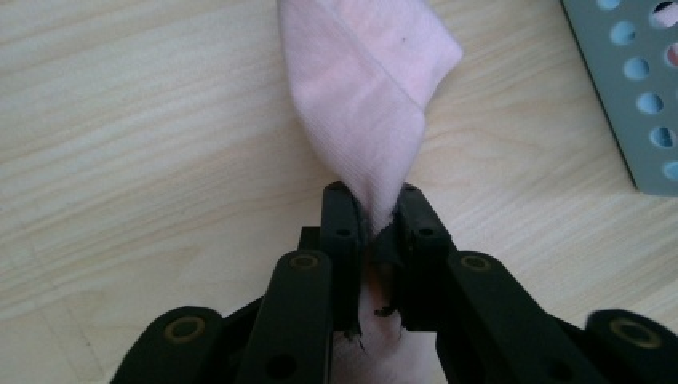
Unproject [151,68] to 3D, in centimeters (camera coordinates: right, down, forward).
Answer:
(-7.4, -4.9, 13.5)

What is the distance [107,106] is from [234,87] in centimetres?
4.9

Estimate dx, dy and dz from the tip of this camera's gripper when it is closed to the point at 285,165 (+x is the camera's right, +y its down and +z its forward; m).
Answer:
(-0.032, -0.018, 0.030)

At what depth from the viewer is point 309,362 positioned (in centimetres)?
4.9

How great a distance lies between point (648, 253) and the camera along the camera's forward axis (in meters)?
0.168

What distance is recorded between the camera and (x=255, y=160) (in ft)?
0.465

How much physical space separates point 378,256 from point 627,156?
0.146 metres

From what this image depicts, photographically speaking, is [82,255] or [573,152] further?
[573,152]

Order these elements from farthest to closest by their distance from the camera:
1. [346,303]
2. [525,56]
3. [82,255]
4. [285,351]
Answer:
[525,56] → [82,255] → [346,303] → [285,351]

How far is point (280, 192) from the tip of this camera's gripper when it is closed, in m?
0.046

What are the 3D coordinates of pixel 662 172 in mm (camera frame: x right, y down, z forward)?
(138, -9, 147)

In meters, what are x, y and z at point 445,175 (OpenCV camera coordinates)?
(0.047, -0.008, 0.152)

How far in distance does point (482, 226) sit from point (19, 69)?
0.642ft

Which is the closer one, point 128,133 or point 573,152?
point 128,133

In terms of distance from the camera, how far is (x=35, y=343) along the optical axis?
0.133 metres

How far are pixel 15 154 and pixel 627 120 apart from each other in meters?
0.250

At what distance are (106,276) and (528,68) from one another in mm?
199

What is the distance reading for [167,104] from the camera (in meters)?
0.136

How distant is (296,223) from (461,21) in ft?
0.370

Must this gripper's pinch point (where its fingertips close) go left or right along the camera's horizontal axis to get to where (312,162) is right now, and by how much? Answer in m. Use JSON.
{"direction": "left", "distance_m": 0.021}

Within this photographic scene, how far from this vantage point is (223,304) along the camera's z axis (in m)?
0.142

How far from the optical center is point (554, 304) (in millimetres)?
162

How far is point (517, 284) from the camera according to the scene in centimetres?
6.6

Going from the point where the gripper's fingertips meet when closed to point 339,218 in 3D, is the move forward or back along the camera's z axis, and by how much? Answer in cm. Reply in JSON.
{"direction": "back", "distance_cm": 2.6}

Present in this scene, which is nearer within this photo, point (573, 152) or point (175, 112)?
point (175, 112)

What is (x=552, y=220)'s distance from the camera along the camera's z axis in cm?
16.0

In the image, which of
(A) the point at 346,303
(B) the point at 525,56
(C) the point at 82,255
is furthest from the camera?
(B) the point at 525,56
